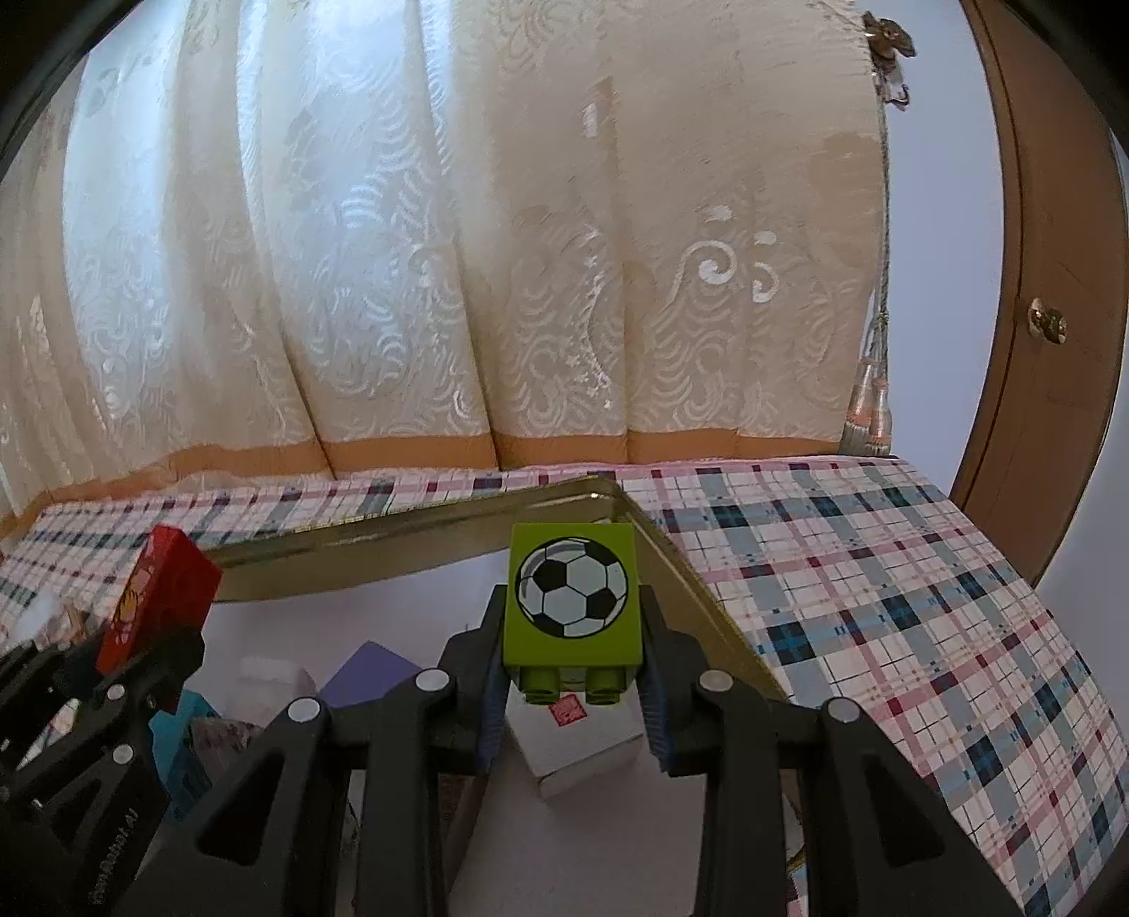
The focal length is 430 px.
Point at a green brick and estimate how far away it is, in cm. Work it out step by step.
Location: (574, 592)
Edge pixels: (572, 523), (572, 692)
Size in pixels = 692 - 523 = 169 px
Real size ≈ 4.2 cm
Depth = focal length × real size / size in pixels = 430 × 4.2 / 169 = 10.7 cm
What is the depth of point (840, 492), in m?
0.299
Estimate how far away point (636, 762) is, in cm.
14.0
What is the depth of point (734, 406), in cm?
31.5
